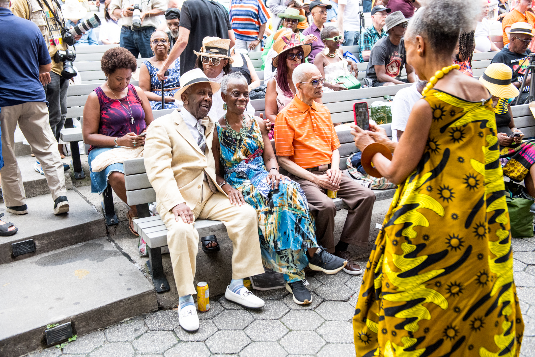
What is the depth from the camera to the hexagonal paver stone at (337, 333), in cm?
262.7
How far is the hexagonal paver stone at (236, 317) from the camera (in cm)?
276.2
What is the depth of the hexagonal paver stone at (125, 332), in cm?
262.3
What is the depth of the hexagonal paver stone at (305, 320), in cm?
275.8
